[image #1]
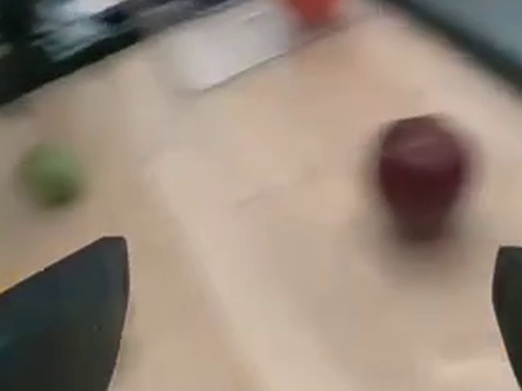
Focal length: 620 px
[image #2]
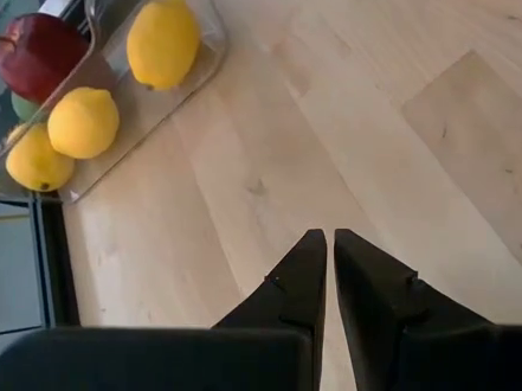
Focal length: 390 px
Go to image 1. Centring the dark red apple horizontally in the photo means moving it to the left.
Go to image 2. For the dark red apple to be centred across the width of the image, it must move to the right.
